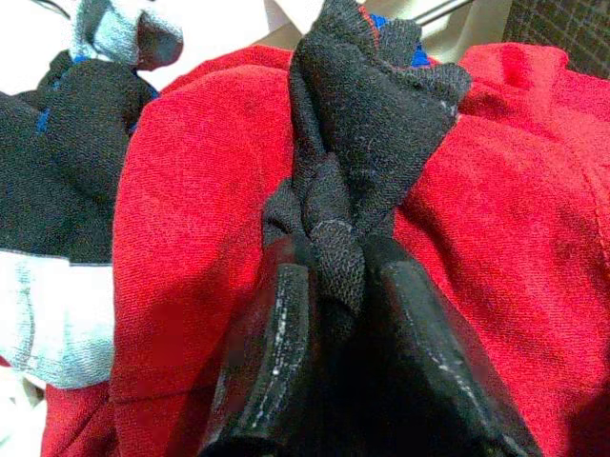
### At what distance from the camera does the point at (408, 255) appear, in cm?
About 8.1 centimetres

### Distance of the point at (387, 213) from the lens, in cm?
About 10.3 centimetres

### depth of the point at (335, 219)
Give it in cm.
About 10.0 centimetres

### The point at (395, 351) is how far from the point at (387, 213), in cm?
About 4.5 centimetres

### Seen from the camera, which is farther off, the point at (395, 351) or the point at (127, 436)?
The point at (127, 436)

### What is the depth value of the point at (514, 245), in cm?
About 9.4 centimetres

